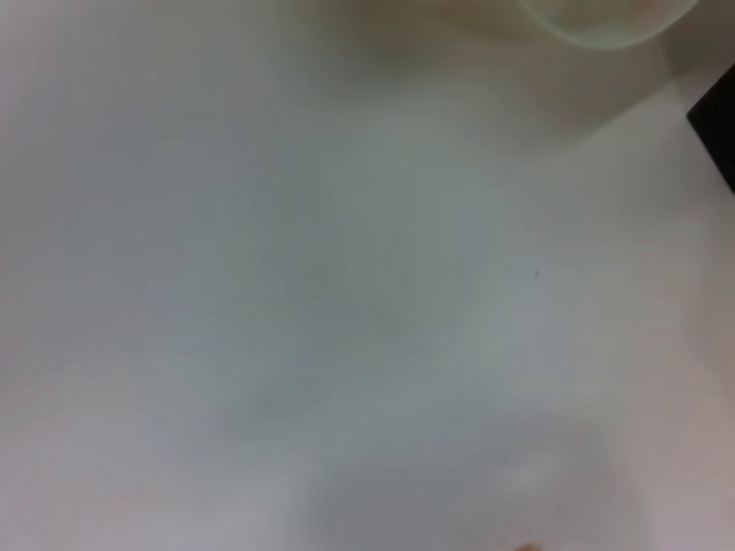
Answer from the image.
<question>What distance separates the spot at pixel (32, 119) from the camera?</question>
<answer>Estimated at 9.0 in.</answer>
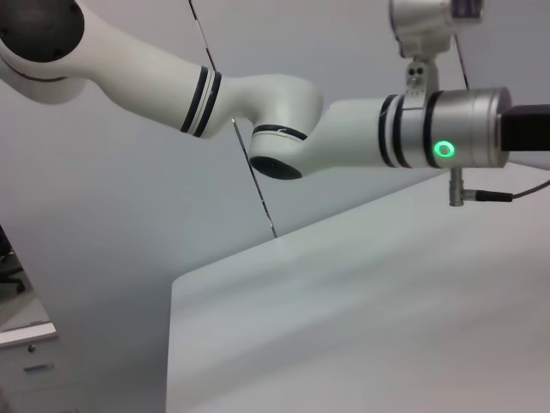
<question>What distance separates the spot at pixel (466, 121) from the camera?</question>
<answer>Estimated at 15.8 in.</answer>
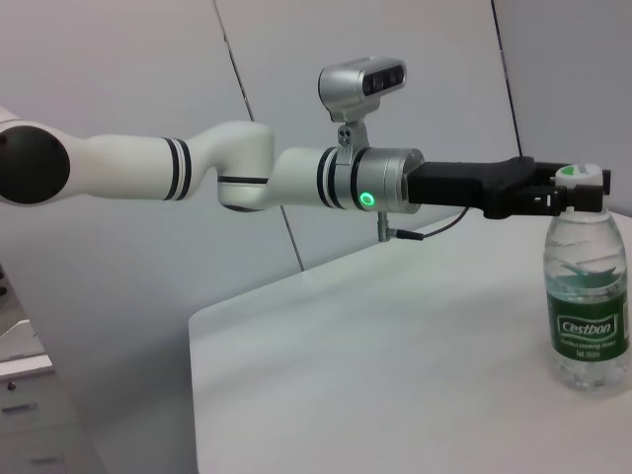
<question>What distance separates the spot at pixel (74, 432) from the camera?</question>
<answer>Estimated at 61.1 in.</answer>
